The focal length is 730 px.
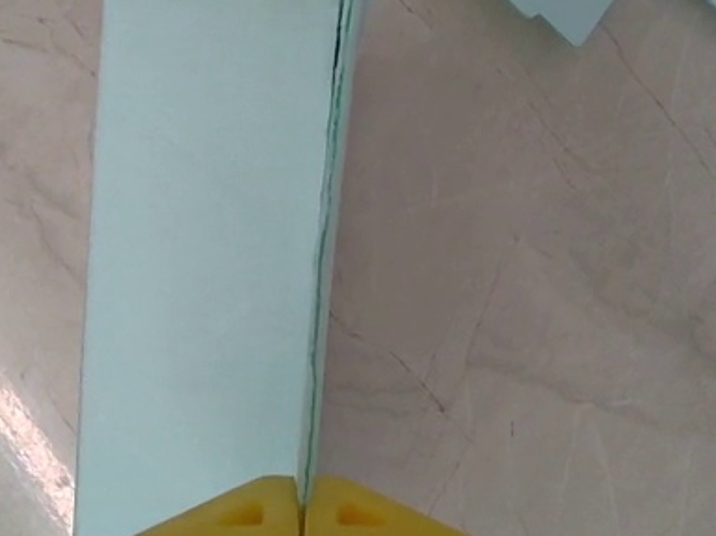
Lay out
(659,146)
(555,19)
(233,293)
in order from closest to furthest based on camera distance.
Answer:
(233,293), (555,19), (659,146)

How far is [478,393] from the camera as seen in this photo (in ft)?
0.77

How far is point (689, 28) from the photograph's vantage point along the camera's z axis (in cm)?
23.2

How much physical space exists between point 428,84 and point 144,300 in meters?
0.14

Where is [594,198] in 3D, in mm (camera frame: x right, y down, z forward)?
(73, -22, 233)

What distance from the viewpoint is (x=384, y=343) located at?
0.23 metres

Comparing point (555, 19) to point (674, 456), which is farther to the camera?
point (674, 456)

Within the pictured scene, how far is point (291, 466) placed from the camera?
116mm

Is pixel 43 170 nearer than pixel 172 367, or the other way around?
pixel 172 367

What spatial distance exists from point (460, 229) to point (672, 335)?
0.247ft

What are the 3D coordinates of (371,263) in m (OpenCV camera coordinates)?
(0.004, -0.002, 0.229)

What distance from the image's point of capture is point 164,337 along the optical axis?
115 mm

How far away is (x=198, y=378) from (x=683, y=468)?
0.616 feet

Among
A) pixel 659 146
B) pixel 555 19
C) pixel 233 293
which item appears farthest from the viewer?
pixel 659 146

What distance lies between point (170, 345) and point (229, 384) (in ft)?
0.04

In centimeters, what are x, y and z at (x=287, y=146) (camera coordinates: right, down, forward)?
(-1.1, -1.9, 11.2)

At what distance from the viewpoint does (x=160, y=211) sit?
113 millimetres

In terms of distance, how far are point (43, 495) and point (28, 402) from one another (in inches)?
1.19

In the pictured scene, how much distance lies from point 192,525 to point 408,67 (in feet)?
0.57

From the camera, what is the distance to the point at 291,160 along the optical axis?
112 mm

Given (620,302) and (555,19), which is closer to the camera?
(555,19)

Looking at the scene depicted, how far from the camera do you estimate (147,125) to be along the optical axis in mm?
111

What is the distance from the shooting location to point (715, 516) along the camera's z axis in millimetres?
247
